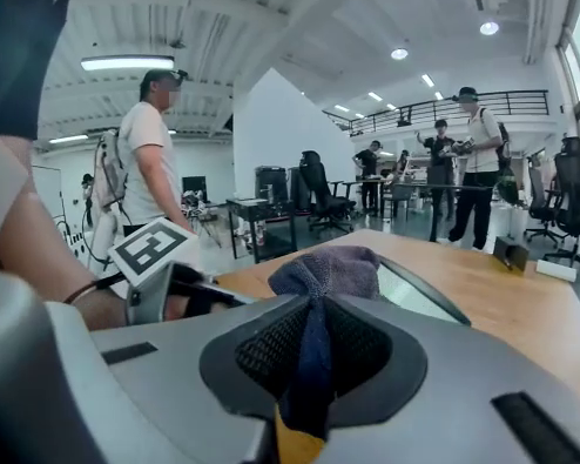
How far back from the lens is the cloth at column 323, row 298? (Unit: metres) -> 0.105 m.
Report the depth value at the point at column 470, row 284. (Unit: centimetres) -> 36.4 cm.
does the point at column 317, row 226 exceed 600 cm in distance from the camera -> No.
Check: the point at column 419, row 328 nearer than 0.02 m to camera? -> No.
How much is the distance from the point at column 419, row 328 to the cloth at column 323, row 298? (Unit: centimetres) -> 5.6 cm.
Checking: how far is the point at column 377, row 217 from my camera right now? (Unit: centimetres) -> 324.9 cm.
